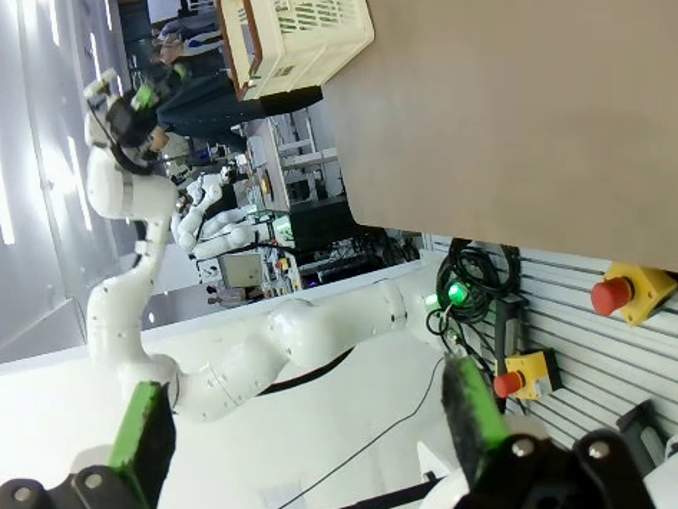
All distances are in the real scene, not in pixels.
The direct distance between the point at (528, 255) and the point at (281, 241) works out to 2787 millimetres.
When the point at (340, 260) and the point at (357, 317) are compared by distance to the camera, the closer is the point at (357, 317).
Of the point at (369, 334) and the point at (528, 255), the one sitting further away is the point at (369, 334).
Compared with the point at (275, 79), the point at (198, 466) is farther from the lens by 845 millimetres.
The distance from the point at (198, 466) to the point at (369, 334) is 1184 millimetres.
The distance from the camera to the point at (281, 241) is 3526 millimetres.
